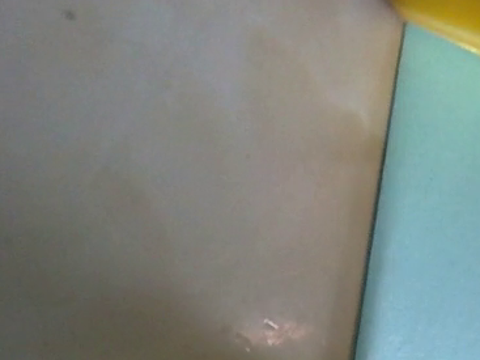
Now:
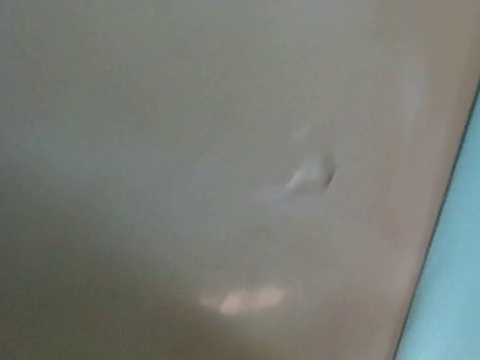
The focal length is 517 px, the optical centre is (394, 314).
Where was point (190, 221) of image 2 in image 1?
out of view
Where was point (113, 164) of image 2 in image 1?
out of view
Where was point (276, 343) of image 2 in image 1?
out of view
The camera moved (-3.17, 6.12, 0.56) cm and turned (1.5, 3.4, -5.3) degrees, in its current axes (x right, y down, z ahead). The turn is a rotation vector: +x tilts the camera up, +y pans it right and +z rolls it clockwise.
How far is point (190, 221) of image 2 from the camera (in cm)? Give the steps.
In image 1: out of view, so can't triangulate
Depth by eye ≈ 4.8 cm
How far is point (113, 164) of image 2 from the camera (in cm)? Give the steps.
In image 1: out of view, so can't triangulate
Depth by eye ≈ 4.2 cm
